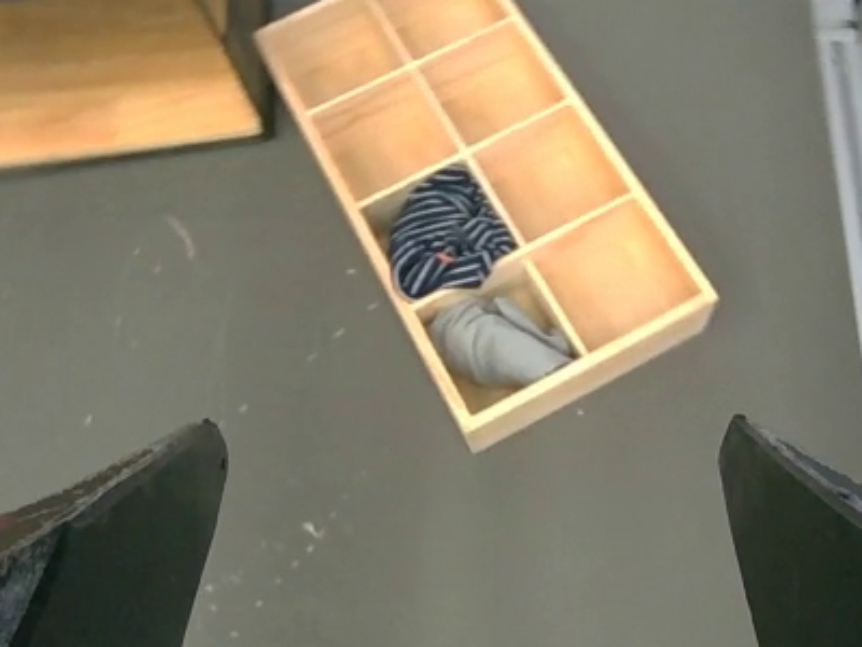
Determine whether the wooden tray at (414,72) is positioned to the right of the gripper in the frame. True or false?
False

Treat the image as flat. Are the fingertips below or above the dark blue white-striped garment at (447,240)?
Below

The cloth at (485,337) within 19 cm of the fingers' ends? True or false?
False

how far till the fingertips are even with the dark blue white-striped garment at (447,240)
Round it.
0.27 m

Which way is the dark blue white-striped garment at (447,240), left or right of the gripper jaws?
Left

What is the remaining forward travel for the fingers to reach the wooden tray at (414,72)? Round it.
0.39 m

